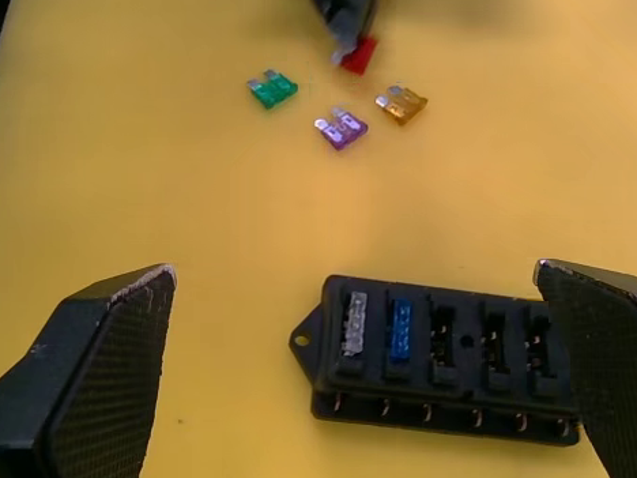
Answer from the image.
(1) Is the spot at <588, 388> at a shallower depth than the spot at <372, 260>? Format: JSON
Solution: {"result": true}
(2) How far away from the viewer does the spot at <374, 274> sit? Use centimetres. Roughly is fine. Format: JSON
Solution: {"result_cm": 21}
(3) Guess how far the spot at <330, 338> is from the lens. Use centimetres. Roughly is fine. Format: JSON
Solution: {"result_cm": 18}
